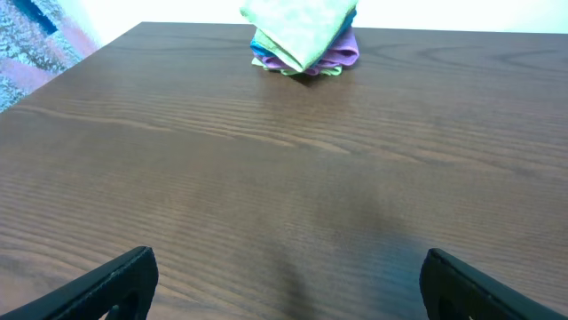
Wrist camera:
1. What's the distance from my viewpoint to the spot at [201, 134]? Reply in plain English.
The camera sees the spot at [201, 134] at a depth of 36.0 cm.
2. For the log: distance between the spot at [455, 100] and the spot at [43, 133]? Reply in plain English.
The direct distance between the spot at [455, 100] and the spot at [43, 133] works out to 55.2 cm.
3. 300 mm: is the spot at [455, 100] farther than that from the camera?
yes
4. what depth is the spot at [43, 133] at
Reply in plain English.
Along the camera's viewing axis, the spot at [43, 133] is 38.7 cm out.
